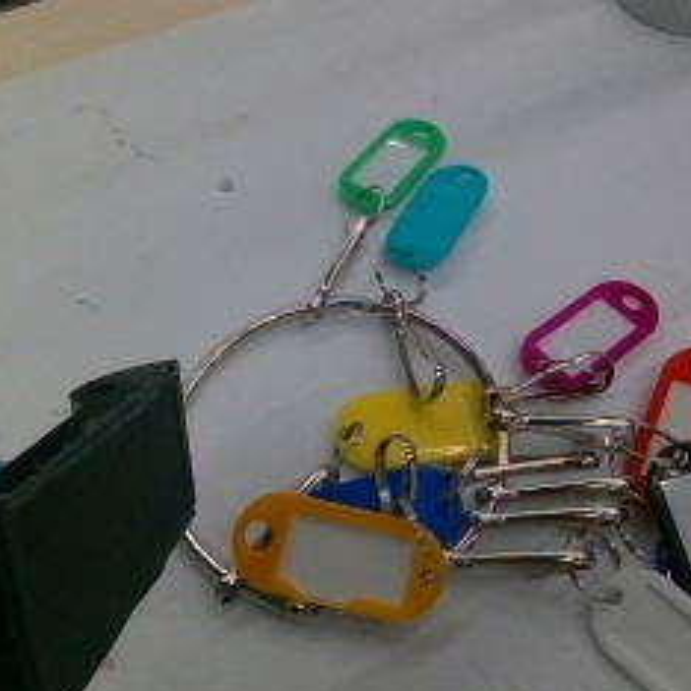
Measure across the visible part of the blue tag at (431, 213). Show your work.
True span ≈ 1.9 cm
Endpoints: (414, 201), (460, 233)
Span in pixels = √((460 − 414)² + (233 − 201)²) = 56 px
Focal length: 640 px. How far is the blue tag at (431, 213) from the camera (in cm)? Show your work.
Distance = focal length × true span ÷ span in pixels = 640 × 1.9 ÷ 56 = 21.7 cm
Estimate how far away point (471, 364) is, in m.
0.18
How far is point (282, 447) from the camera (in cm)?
16.8
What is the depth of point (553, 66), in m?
0.25
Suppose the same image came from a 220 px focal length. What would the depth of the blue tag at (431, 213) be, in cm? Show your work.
Distance = focal length × true span ÷ span in pixels = 220 × 1.9 ÷ 56 = 7.5 cm
